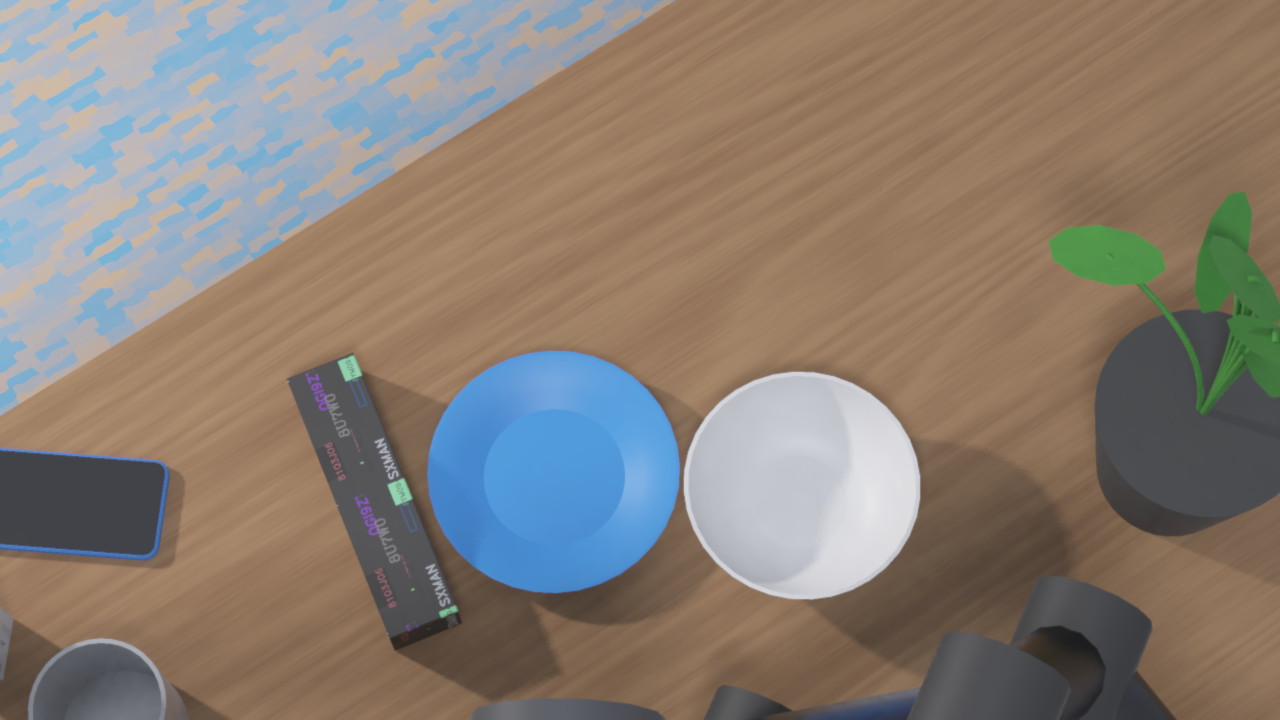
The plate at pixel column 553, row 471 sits 6 ft from the camera.
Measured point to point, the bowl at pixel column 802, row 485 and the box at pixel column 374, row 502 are 1 ft apart.
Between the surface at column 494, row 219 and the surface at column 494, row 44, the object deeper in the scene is the surface at column 494, row 44.
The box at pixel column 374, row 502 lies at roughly 6 ft from the camera.
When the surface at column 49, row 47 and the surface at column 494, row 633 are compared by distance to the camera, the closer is the surface at column 494, row 633.
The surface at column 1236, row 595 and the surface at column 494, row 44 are 4 ft apart.
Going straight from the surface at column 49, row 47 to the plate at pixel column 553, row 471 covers 4 ft.
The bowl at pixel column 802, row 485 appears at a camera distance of 6 ft.
